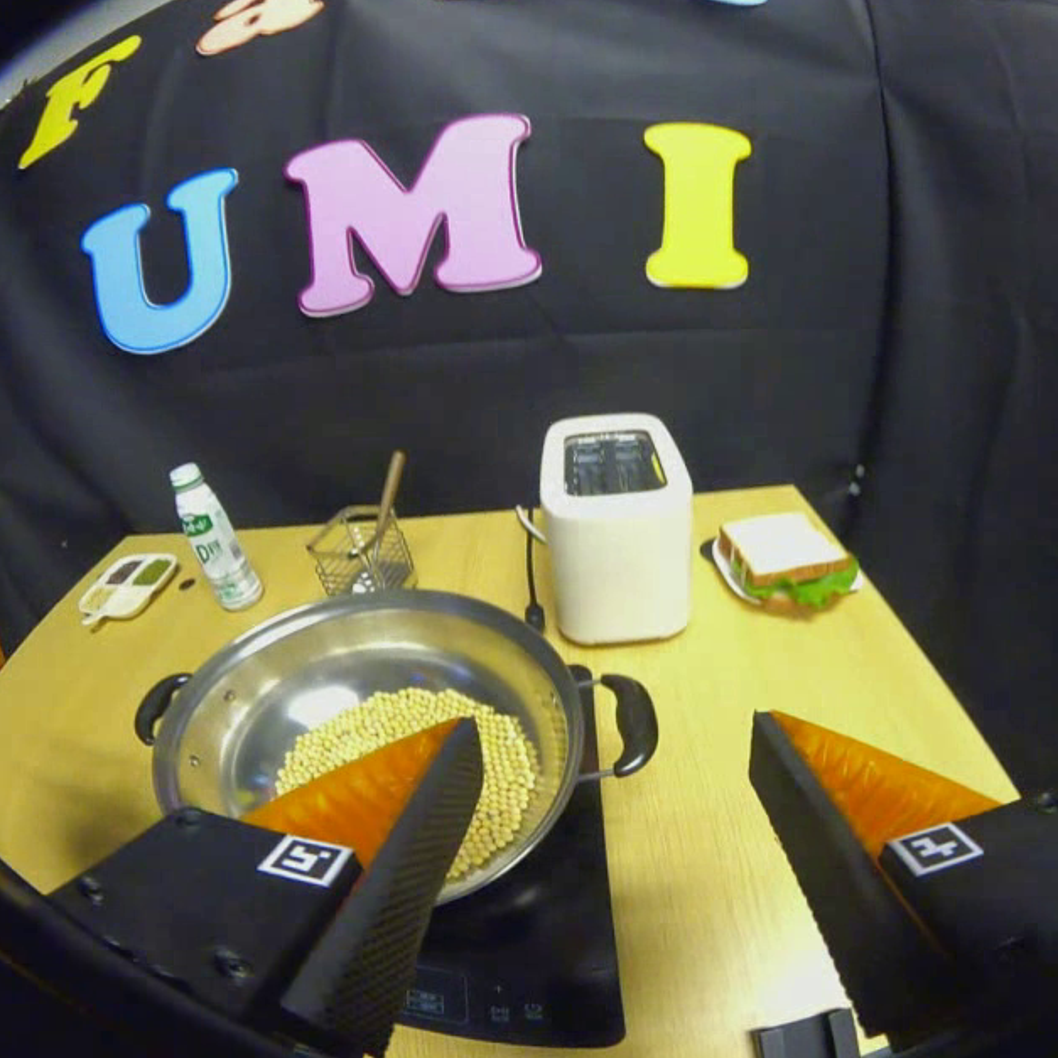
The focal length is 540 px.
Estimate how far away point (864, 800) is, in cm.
8.1
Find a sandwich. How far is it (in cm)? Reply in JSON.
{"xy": [782, 559], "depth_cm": 50.7}
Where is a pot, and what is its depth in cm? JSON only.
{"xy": [346, 648], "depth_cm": 37.7}
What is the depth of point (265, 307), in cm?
67.5
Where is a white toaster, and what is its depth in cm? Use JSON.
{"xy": [616, 496], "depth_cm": 43.8}
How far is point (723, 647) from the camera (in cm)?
47.2
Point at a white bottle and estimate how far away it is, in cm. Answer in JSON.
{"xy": [211, 539], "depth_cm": 51.7}
